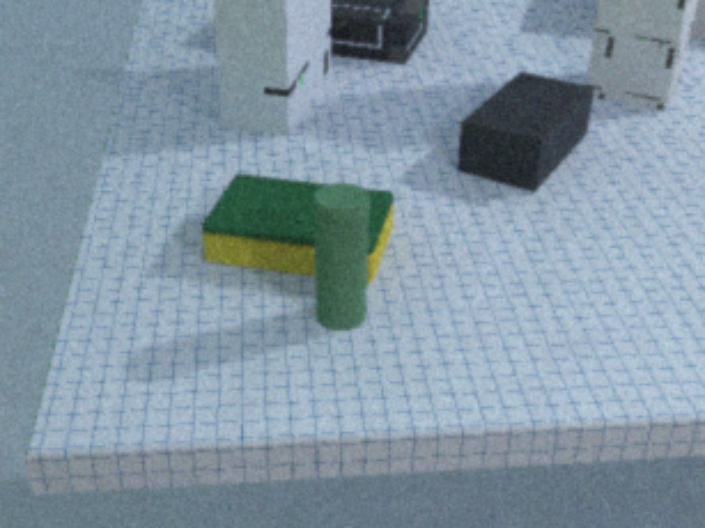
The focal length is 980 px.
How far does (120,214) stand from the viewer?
683 mm

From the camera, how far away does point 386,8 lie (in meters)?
0.939

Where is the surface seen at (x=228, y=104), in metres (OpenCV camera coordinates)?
(-0.100, -0.129, 0.787)

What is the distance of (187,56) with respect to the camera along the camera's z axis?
934mm

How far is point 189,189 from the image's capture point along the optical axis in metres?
0.715

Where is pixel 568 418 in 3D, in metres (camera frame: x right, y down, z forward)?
(0.113, 0.081, 0.515)

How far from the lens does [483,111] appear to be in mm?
735

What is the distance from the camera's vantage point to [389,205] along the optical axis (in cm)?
64.3

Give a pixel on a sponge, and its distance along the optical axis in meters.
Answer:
(281, 226), 0.618 meters

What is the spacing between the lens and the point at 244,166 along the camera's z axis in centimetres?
74.6

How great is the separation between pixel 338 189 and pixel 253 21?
25.2cm

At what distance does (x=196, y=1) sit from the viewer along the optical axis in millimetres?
1070
